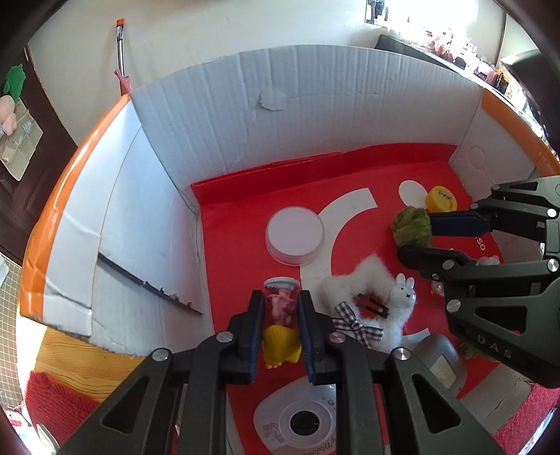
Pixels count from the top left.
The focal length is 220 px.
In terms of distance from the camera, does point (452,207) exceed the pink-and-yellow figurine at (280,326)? yes
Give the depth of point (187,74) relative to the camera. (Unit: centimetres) around 8.0 centimetres
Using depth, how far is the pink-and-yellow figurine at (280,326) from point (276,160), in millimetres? around 111 millimetres
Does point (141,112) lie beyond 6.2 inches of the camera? no
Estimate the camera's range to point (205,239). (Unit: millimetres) around 153 millimetres
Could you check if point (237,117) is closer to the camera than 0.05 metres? no
